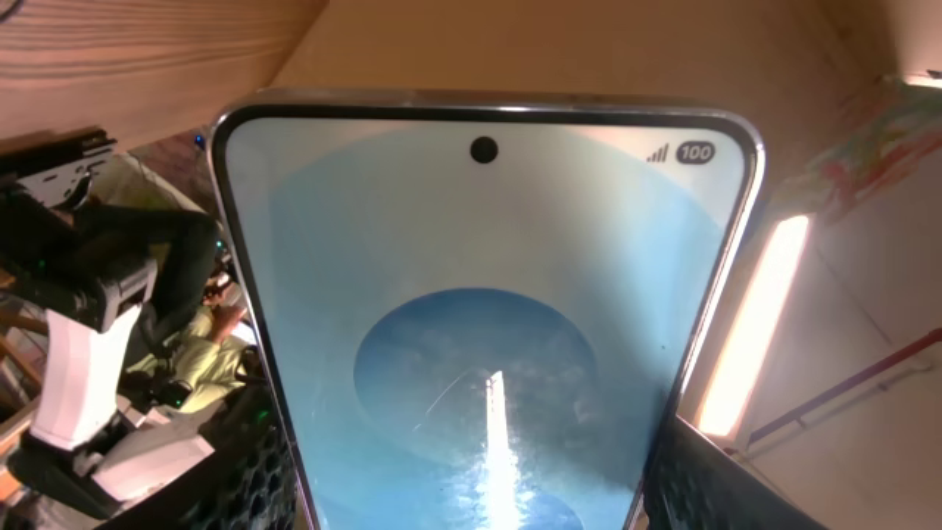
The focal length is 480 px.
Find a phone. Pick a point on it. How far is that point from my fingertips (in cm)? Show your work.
Where the fingertips would meet: pixel (467, 435), depth ≈ 9.5 cm
Phone: pixel (486, 236), depth ≈ 6.6 cm
Forward = object depth − fingertip depth = 6.6 − 9.5 = -2.9 cm
Right of the fingertips ≈ 0.3 cm
Down from the fingertips ≈ -3.8 cm
Total distance = √(forward² + right² + down²) = √((-2.9)² + 0.3² + (-3.8)²) = 4.8 cm
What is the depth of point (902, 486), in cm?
170.2
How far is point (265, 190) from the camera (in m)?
0.064
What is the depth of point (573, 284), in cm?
6.9
